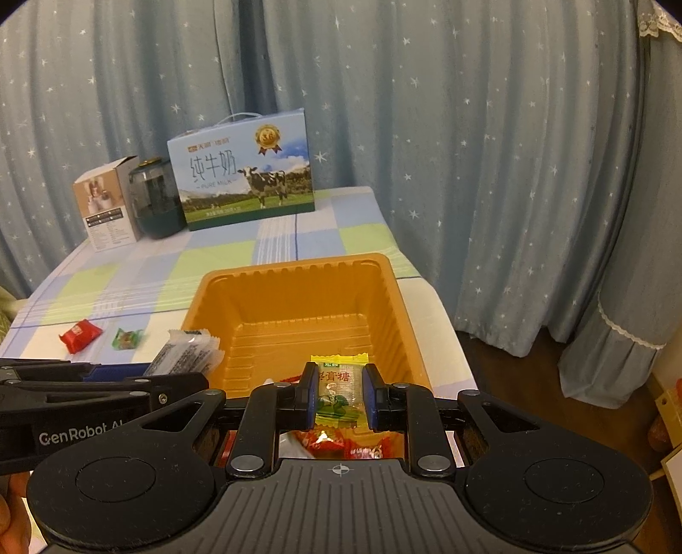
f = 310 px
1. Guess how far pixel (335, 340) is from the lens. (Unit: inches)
About 13.9 in.
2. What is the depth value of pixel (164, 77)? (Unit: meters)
About 0.621 m.
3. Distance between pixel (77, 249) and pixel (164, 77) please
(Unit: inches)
About 20.7 in.
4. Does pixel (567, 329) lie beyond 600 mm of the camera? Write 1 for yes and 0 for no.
1
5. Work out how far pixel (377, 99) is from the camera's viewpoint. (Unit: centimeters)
About 67.4 cm.
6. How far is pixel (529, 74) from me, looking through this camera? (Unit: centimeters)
About 63.0 cm.
